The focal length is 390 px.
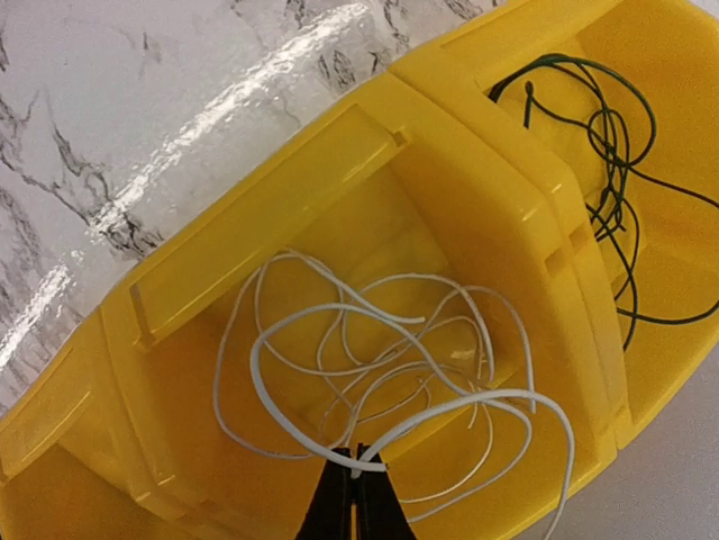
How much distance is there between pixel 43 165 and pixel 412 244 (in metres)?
0.156

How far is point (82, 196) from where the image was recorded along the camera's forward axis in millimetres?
125

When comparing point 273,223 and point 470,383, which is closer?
point 273,223

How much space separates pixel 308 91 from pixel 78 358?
12.6 centimetres

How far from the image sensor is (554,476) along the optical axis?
0.450ft

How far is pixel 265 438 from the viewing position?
130 millimetres

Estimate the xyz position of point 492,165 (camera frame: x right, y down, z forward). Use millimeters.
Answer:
(33, -24, 85)

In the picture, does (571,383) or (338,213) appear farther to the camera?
(338,213)

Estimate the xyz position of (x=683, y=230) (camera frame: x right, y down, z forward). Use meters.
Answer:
(0.179, -0.020, 0.154)

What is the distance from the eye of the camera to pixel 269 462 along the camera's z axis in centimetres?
12.1

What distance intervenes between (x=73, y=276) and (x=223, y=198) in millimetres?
85

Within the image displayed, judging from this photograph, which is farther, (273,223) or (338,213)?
(338,213)

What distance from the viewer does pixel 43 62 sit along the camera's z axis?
0.103 m

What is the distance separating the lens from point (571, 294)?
8.9 centimetres

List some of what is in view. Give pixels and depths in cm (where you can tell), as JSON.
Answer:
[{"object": "bin", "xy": [472, 214], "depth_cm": 10.0}, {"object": "white wire", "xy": [388, 383]}]

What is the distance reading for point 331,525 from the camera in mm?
61

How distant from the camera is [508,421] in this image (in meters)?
0.171

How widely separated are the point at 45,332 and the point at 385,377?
161 millimetres
